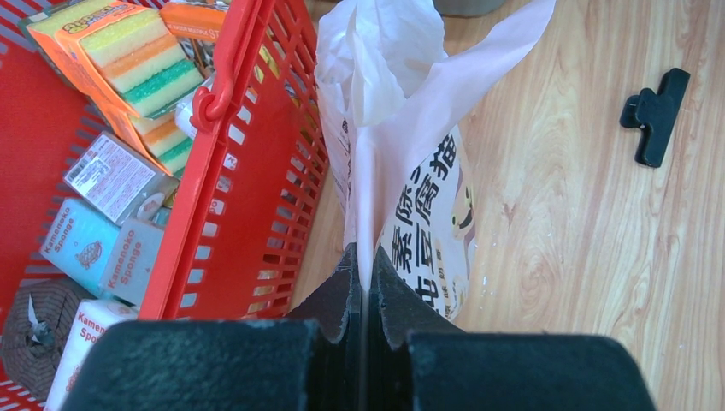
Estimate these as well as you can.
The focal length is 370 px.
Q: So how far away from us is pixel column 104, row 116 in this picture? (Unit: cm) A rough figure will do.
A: 39cm
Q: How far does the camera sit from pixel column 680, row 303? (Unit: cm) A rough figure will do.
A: 33cm
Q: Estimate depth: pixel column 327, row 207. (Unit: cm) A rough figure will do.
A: 42cm
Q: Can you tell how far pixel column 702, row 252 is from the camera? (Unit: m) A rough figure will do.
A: 0.33m
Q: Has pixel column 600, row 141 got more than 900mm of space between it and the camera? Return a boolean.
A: false
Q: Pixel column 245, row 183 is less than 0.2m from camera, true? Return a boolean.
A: false
